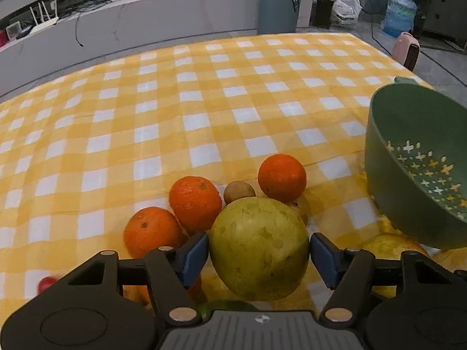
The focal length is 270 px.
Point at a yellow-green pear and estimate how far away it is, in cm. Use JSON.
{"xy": [258, 250], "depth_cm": 12.2}
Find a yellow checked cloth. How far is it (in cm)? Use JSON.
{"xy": [153, 122], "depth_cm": 30.8}
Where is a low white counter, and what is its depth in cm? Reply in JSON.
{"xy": [118, 22], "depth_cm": 118.6}
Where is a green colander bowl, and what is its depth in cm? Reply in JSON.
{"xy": [438, 168], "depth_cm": 29.7}
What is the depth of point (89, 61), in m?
1.256
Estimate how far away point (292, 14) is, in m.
1.374
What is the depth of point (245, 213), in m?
0.131
